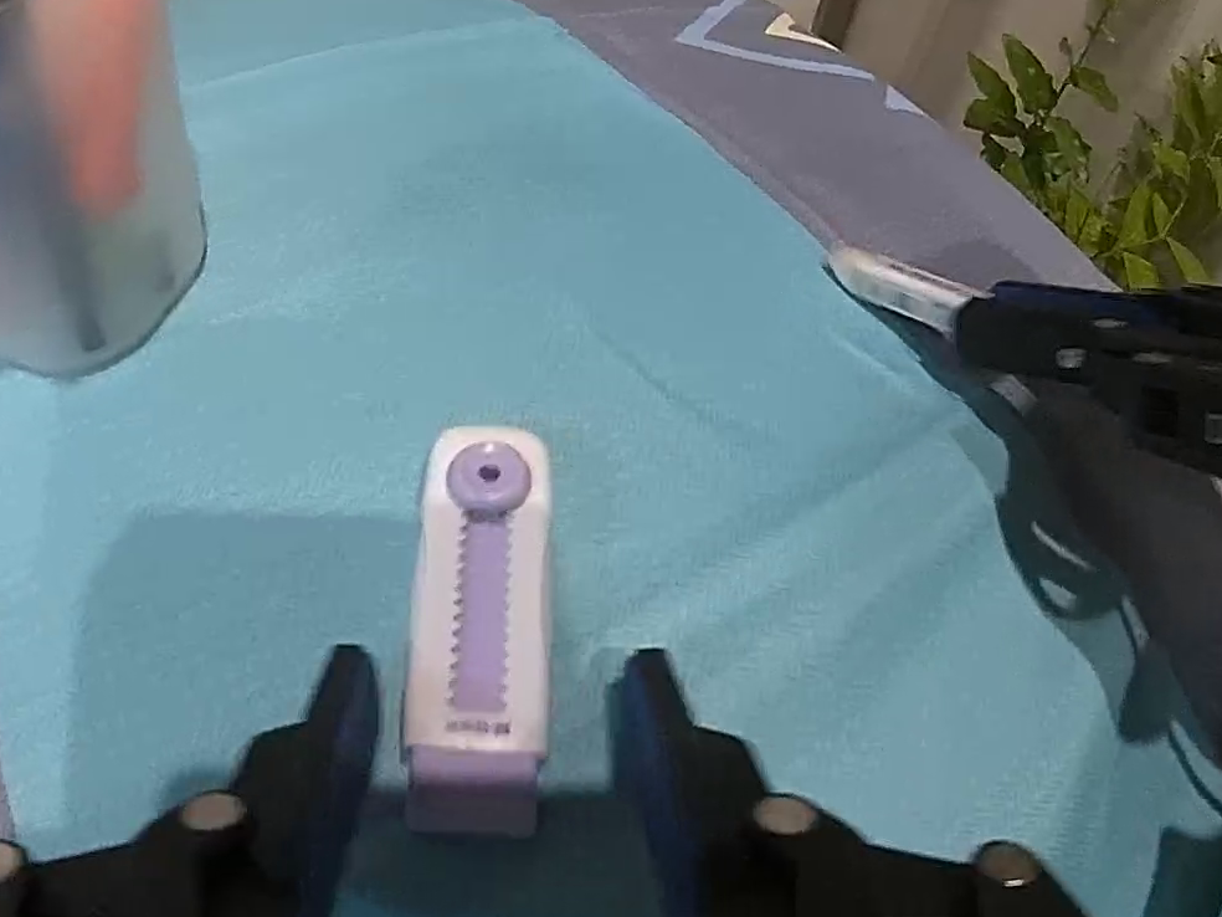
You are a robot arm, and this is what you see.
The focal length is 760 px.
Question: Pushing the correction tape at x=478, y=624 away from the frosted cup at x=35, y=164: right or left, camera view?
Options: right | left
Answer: right

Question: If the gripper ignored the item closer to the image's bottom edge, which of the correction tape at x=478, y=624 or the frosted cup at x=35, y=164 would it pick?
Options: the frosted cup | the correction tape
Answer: the frosted cup

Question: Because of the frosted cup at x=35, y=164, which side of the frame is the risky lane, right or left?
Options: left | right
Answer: left

